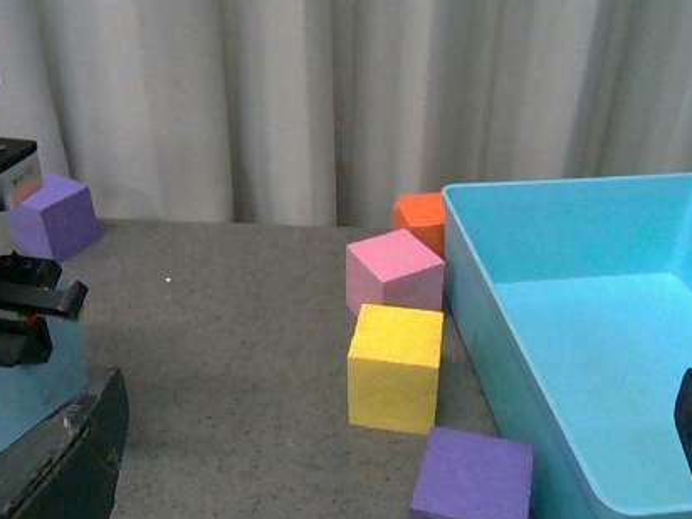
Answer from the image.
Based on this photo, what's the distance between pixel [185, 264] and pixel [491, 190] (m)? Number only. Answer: 0.290
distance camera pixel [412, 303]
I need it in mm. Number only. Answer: 528
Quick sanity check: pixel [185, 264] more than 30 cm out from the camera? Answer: Yes
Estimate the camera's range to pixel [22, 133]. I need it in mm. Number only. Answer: 647
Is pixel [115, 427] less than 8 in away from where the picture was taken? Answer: Yes
